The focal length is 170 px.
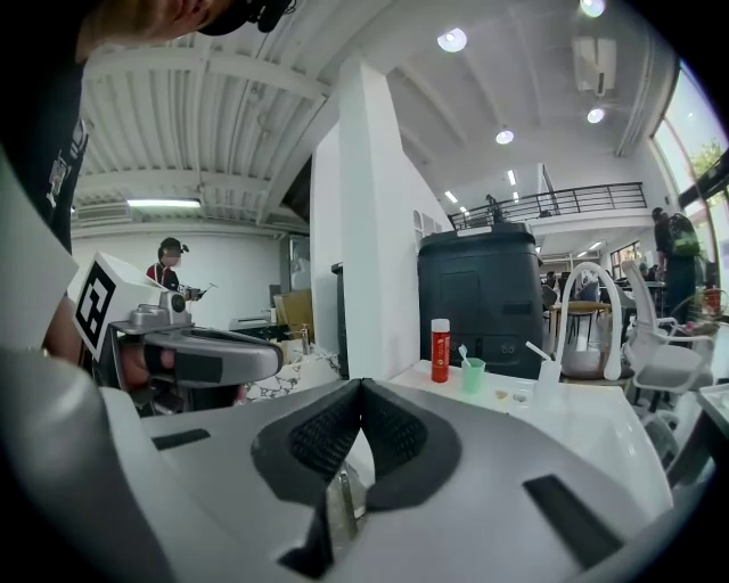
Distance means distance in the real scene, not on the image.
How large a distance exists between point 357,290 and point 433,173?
629.9cm

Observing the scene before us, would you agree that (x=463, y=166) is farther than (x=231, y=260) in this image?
Yes

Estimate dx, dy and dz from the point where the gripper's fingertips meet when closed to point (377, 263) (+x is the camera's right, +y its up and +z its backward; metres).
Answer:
(0.048, 0.146, -0.454)

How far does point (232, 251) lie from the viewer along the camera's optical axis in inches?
111.58

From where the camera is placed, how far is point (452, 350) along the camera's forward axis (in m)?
0.666

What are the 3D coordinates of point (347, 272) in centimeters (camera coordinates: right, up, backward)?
(-6.7, 7.5, -66.4)

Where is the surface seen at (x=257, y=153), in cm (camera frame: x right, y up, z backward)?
(-133.8, 173.4, -158.8)

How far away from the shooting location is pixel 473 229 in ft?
1.848

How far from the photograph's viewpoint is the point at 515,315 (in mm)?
529

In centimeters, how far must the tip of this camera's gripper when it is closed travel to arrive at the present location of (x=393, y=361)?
53.4

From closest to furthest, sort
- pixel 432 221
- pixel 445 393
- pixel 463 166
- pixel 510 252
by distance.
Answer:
pixel 445 393 → pixel 510 252 → pixel 432 221 → pixel 463 166

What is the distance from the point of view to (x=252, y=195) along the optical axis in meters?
2.355

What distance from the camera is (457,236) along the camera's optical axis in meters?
0.598

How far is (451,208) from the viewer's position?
5.738 metres

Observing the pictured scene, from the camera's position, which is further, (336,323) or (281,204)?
(281,204)

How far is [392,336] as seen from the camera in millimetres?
589

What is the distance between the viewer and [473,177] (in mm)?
4546

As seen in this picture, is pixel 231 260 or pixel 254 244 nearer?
pixel 231 260

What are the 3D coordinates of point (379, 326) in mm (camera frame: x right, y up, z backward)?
(49, -115, -567)

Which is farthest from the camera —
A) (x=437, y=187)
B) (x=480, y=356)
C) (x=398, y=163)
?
(x=437, y=187)

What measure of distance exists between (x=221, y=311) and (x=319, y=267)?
262.8 cm

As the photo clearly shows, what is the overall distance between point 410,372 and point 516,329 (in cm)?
44.3

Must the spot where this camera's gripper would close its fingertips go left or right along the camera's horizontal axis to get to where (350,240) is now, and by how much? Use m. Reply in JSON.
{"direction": "left", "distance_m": 0.051}

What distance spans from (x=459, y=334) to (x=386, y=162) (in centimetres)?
77.5

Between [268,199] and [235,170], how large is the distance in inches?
26.39

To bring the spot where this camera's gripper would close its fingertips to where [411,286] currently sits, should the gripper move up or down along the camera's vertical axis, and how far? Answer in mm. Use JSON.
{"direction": "up", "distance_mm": 75}

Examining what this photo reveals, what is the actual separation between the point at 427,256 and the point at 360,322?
41.7 centimetres
